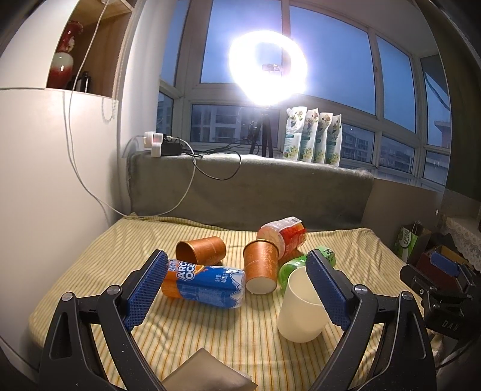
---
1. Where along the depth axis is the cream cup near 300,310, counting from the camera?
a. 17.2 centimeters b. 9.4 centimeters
a
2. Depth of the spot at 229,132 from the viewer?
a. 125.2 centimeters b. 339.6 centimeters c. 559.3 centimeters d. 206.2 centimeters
a
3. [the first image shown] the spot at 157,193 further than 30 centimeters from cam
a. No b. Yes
b
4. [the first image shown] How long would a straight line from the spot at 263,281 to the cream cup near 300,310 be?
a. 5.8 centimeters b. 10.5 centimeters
b
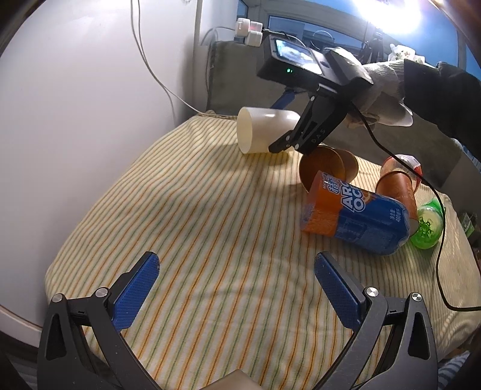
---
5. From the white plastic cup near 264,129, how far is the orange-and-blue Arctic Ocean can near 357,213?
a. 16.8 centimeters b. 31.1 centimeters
a
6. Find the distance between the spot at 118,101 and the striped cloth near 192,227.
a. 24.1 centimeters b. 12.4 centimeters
a
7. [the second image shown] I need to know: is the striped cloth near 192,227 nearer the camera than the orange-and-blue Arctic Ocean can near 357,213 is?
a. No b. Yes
a
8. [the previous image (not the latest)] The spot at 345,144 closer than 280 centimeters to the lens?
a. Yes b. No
a
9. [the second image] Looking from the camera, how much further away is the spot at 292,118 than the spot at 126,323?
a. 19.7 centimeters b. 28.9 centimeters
a
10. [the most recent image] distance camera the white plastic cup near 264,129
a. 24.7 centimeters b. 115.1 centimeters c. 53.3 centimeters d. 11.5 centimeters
a
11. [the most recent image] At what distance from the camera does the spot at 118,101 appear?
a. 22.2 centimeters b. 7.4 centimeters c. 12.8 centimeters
a
